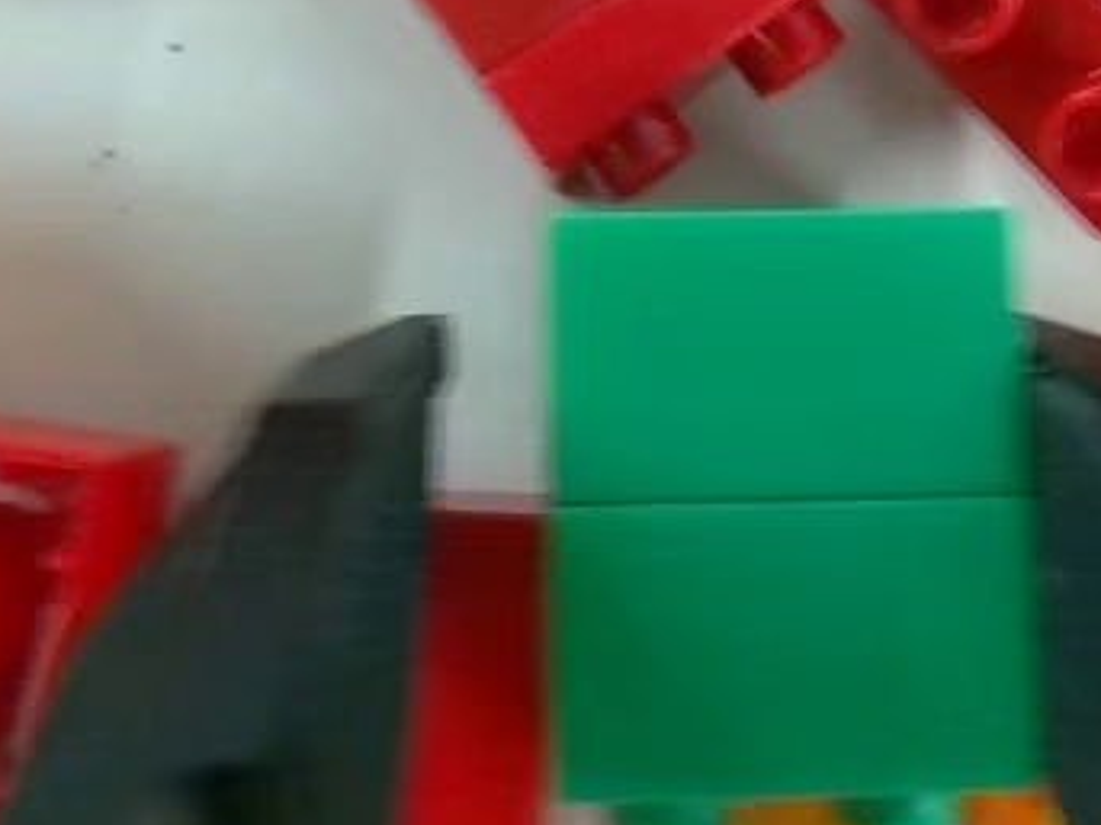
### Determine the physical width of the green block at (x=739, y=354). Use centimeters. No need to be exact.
2

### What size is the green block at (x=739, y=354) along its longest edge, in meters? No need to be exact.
0.03

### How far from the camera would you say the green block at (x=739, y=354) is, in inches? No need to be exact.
4

